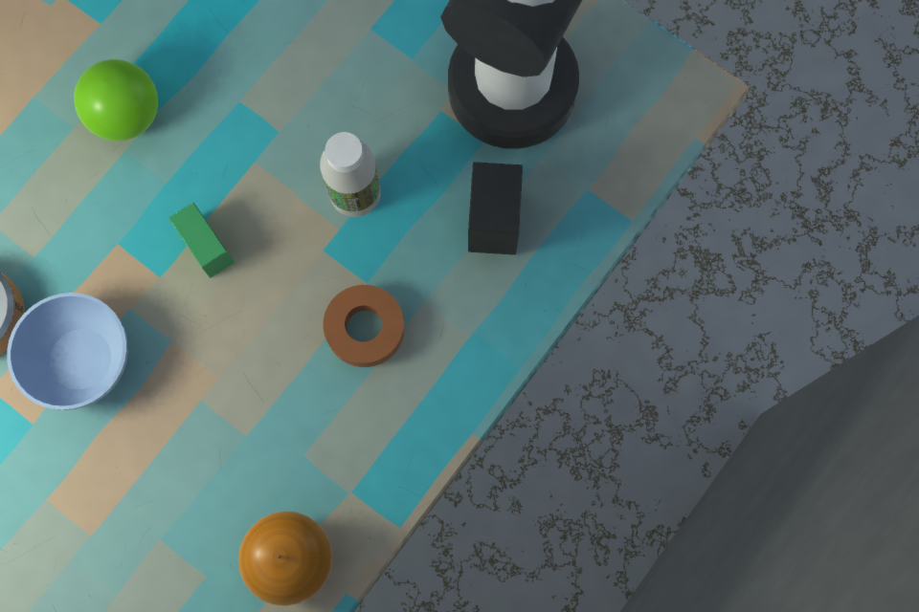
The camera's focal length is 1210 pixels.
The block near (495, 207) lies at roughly 1.01 meters from the camera.
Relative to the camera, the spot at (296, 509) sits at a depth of 1.01 meters.
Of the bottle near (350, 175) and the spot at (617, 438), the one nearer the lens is the bottle near (350, 175).
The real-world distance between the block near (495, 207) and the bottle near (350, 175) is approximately 0.12 meters.
